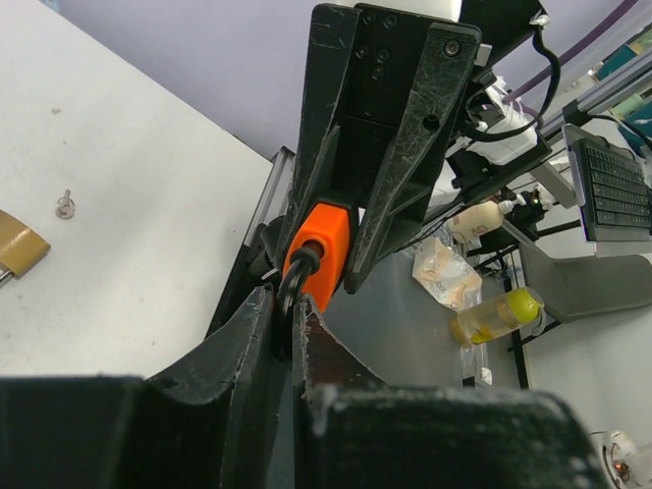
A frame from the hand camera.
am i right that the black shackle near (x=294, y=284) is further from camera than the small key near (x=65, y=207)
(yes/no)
No

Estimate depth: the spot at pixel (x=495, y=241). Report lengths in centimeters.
192.6

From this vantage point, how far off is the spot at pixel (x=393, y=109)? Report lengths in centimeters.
21.8

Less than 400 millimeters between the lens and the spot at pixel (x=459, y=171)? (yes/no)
No

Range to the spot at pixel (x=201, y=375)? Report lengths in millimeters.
75

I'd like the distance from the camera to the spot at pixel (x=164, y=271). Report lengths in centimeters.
57.2

